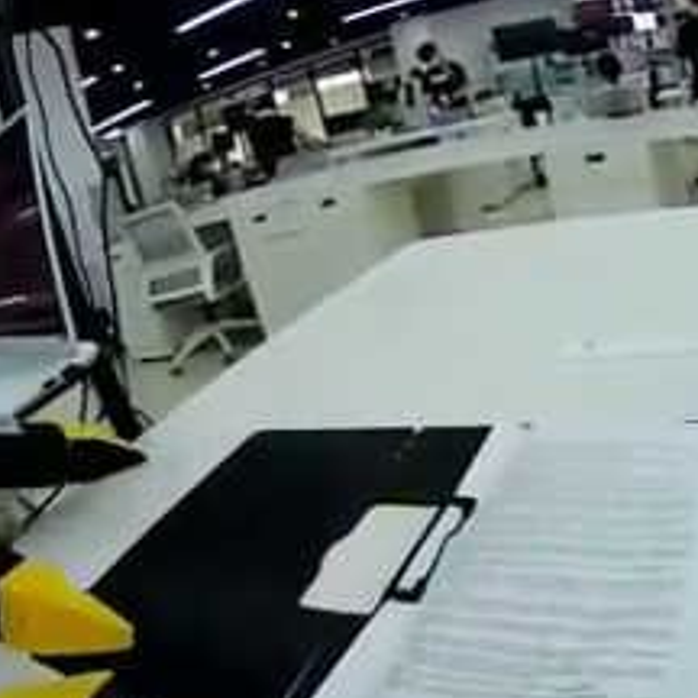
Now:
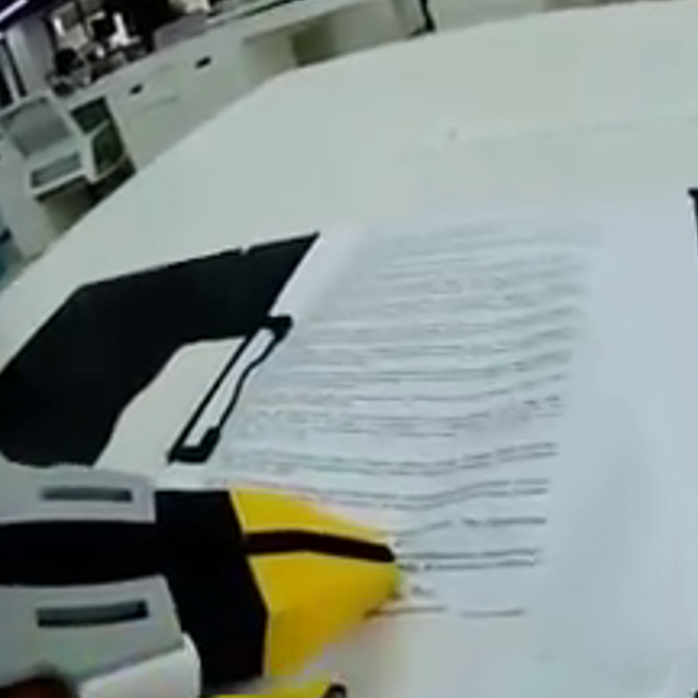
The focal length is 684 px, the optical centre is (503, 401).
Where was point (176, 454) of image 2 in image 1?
[390, 594]
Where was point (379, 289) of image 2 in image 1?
[544, 483]
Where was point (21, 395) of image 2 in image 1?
[216, 518]
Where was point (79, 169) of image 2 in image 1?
[198, 285]
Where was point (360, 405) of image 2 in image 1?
[538, 572]
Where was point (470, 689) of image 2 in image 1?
out of view
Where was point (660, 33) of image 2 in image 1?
out of view
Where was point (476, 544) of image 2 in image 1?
[624, 670]
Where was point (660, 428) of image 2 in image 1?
out of view
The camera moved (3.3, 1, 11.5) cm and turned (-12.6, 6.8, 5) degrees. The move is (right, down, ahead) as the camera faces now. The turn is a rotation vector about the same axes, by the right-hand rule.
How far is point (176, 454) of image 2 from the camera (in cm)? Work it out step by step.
Match in image 1: (390, 594)
Lens distortion: too large to triangulate
Depth ~ 26.0 cm
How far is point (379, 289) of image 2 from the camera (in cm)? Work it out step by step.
Match in image 1: (544, 483)
Lens distortion: small
With the camera's turn undone = (544, 483) rotated by (12.6, -6.8, -5) degrees = (463, 332)
Shift in x = 463 - 379 = 84 px
Pixels from centre = 463 - 503 = -40 px
Depth = (focal length * move right - pixels from centre * move ahead) / shift = (684 * 3.3 - (-40) * 11.5) / 84 = (2257.2 - (-460)) / 84 = 2717.2 / 84 = 32.3 cm
